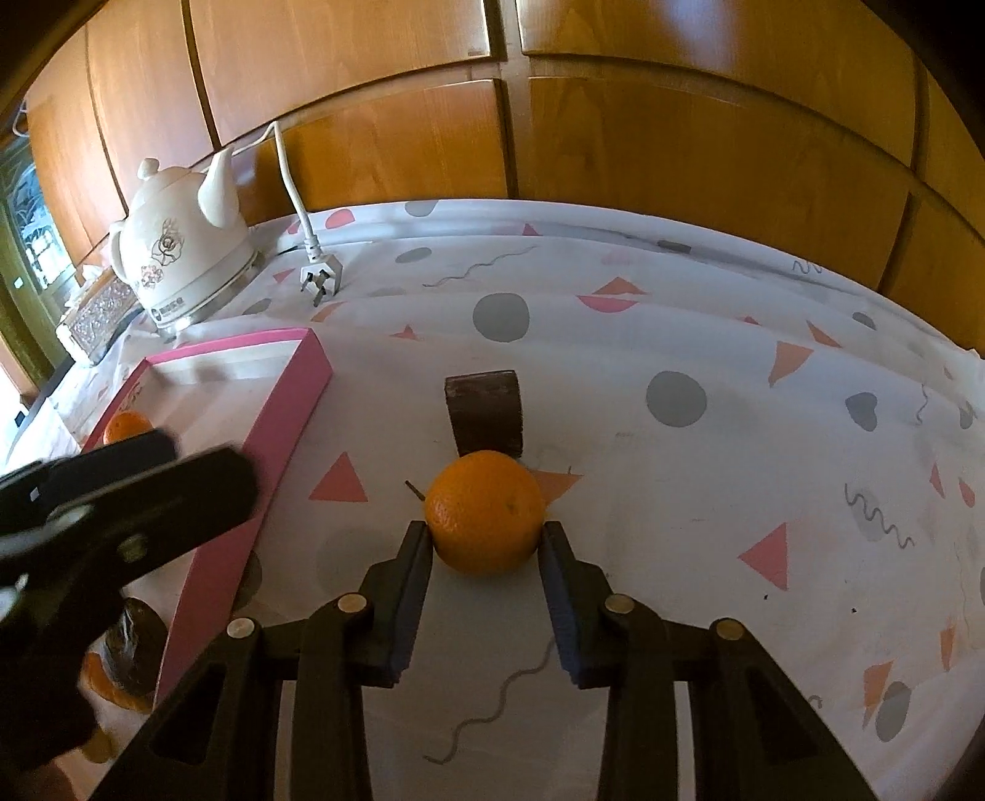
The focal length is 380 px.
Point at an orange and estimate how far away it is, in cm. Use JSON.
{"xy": [484, 504], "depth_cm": 10.9}
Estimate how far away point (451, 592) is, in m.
0.123
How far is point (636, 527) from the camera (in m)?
0.133
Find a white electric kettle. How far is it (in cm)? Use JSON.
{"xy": [183, 246], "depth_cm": 23.9}
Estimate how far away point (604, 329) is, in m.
0.181
